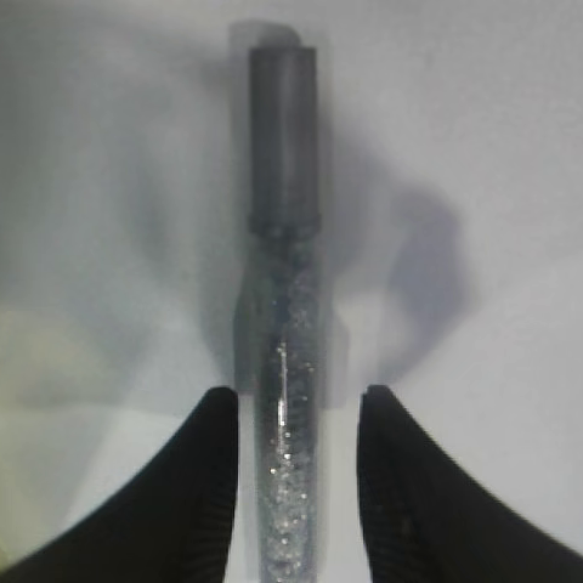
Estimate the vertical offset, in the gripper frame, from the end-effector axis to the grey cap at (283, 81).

Go 66 millimetres up.

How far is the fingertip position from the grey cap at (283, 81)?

Looks like 67 millimetres.

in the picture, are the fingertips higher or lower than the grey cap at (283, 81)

In the picture, the fingertips appear lower than the grey cap at (283, 81).

